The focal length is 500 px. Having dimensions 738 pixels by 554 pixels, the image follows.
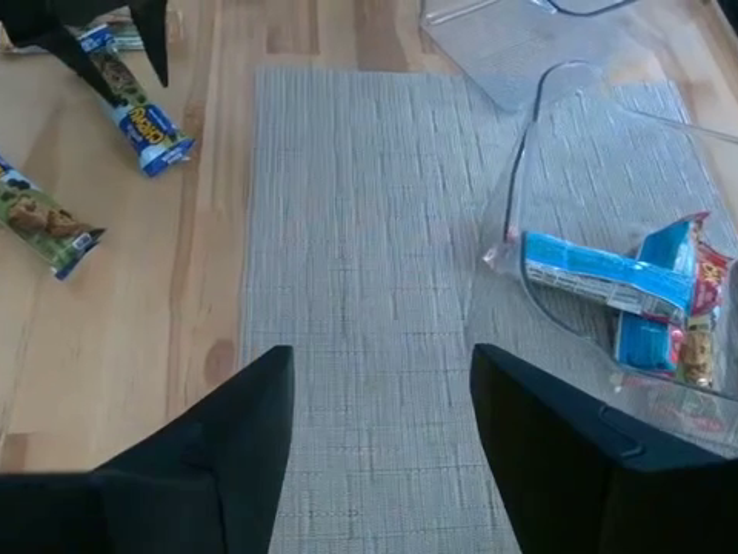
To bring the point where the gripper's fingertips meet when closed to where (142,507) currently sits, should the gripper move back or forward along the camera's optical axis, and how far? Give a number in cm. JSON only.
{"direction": "back", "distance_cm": 6.7}

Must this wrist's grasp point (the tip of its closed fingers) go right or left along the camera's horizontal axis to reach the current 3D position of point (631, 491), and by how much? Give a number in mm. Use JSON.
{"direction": "right", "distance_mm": 25}

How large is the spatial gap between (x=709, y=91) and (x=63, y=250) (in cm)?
53.9

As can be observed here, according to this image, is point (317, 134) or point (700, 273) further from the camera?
point (317, 134)

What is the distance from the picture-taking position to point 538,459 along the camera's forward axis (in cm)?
7.7

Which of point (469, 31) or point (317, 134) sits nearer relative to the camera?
point (317, 134)

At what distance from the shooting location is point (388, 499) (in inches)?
10.63

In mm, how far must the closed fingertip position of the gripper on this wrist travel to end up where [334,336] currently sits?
199

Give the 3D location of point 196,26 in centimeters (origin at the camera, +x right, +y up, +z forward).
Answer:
(-14.6, 21.0, 40.8)

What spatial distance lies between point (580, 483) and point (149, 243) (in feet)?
1.002

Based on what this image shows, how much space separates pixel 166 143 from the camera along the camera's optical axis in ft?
1.095

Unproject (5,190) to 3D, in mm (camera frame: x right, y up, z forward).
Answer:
(-230, 55, 298)

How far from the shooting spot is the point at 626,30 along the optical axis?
486 millimetres

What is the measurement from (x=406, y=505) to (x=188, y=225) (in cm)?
21.8

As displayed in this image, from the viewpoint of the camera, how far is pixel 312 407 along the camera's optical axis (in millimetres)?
286

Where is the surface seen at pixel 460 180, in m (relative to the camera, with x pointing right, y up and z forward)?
(0.067, 0.071, 0.375)

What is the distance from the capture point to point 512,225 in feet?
1.189

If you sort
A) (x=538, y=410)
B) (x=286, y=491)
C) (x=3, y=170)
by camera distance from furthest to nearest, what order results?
(x=3, y=170)
(x=286, y=491)
(x=538, y=410)

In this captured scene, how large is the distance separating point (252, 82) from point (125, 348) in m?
0.229

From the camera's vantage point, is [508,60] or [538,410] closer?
[538,410]

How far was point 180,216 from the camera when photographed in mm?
327

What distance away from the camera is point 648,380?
0.290 m

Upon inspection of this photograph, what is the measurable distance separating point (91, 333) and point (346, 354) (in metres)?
0.152

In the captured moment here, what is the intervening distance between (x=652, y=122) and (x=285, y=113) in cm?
30.7

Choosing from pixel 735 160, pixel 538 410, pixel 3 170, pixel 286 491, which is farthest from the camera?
pixel 735 160

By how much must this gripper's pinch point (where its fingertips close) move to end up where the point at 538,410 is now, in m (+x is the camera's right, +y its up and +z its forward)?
(0.022, -0.001, -0.034)

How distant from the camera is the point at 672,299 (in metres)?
0.299
